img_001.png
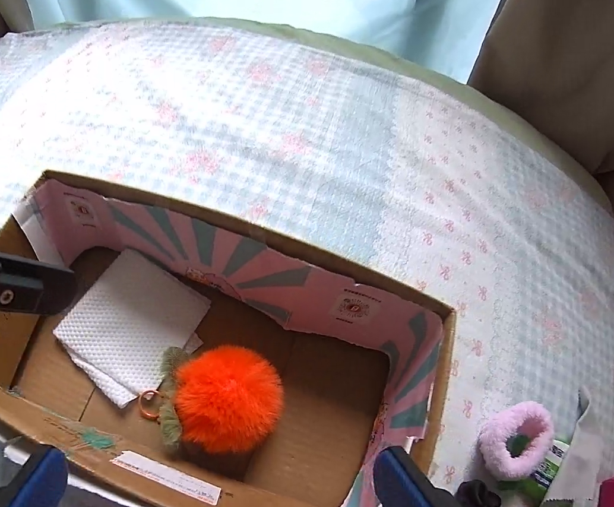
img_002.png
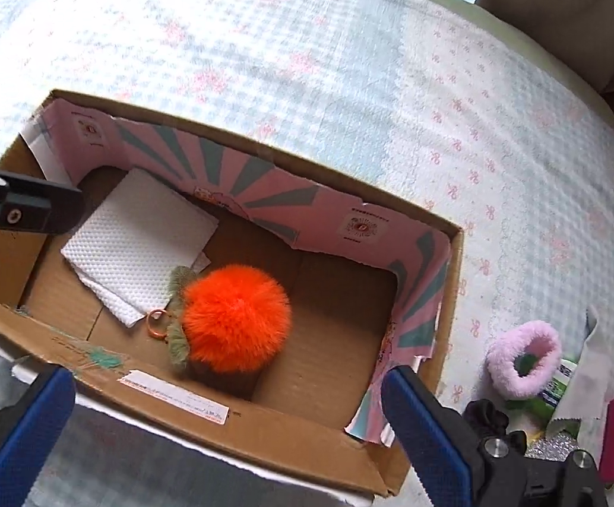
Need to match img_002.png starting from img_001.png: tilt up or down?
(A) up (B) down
(B) down
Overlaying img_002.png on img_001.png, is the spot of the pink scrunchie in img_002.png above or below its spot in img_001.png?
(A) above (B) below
(A) above
